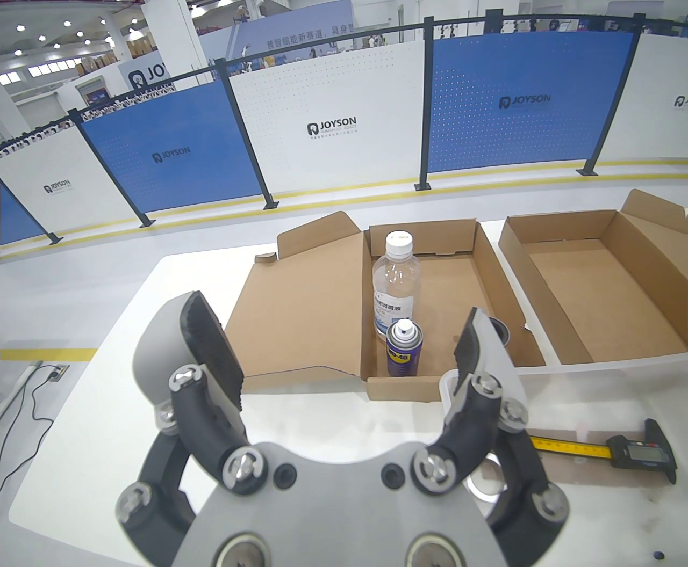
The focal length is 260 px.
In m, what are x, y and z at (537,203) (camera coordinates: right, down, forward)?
(1.531, -0.699, 1.903)

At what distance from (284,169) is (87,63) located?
7.208 feet

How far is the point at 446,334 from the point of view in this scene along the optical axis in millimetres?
403

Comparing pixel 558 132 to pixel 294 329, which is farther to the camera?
pixel 558 132

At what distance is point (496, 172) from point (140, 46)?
11.208ft

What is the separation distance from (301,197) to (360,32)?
131.2cm

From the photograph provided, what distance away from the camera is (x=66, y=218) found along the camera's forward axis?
9.217 ft

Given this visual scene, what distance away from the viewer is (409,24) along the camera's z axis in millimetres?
1617

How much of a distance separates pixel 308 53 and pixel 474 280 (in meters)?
2.242

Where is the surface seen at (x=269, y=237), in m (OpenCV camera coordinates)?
(-0.570, -0.477, 2.134)

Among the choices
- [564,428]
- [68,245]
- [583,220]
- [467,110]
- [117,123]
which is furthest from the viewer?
[68,245]

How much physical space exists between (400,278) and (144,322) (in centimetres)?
54.2

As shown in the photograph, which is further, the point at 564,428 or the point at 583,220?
the point at 583,220

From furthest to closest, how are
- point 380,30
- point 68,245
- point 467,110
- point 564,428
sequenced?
point 68,245 > point 467,110 > point 380,30 > point 564,428

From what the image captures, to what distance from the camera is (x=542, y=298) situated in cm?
37.6

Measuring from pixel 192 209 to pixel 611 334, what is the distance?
3.248 m

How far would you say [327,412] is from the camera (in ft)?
1.160

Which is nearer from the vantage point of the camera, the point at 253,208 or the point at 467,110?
the point at 467,110

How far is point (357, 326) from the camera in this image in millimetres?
364

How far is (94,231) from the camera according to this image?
9.244 feet

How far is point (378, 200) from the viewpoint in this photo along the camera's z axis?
2.259m

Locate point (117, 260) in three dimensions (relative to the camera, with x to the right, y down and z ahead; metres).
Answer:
(-2.046, -0.319, 2.290)

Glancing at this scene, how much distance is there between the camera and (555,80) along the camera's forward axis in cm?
170.2
